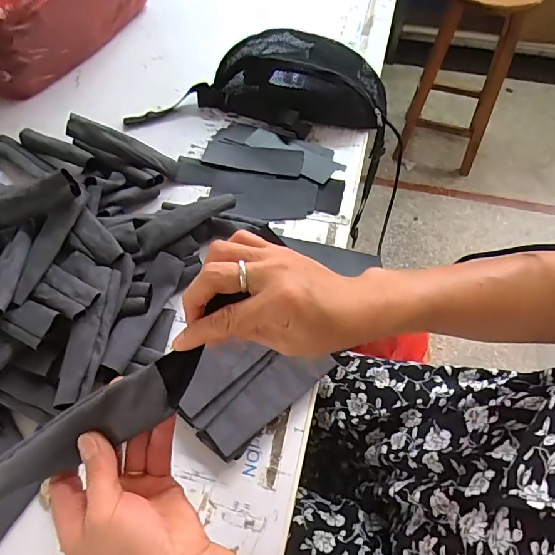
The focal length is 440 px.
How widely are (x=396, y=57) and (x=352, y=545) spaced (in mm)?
2097

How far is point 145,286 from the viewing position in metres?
0.51

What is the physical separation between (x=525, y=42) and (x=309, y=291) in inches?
77.90

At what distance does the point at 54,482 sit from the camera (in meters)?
0.31

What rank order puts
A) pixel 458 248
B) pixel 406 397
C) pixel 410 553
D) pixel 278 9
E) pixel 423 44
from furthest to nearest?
pixel 423 44 → pixel 458 248 → pixel 278 9 → pixel 406 397 → pixel 410 553

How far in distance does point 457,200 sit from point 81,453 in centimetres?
163.8

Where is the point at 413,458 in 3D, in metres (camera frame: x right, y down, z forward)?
(0.135, 0.180, 0.439)

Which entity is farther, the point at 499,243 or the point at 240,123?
the point at 499,243

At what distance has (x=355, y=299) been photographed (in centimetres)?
30.8

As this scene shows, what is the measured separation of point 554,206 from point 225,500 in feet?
5.58

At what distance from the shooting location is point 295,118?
2.182ft

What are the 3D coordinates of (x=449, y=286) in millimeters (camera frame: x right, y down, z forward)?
(131, 7, 338)

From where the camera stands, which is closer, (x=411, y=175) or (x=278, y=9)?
(x=278, y=9)

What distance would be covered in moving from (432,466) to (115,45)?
32.12 inches

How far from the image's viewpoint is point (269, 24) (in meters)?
1.05

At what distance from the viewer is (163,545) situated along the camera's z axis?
0.868 feet

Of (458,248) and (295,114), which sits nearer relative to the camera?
(295,114)

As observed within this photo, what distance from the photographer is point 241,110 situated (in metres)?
0.72

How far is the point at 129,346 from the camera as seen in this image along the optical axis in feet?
1.55

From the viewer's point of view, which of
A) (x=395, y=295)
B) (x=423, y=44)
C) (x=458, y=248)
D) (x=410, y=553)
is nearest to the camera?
(x=395, y=295)

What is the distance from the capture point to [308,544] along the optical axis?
47.5 centimetres

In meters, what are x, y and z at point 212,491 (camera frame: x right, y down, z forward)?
(-0.064, 0.209, 0.432)

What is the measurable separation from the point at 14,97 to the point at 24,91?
0.02m
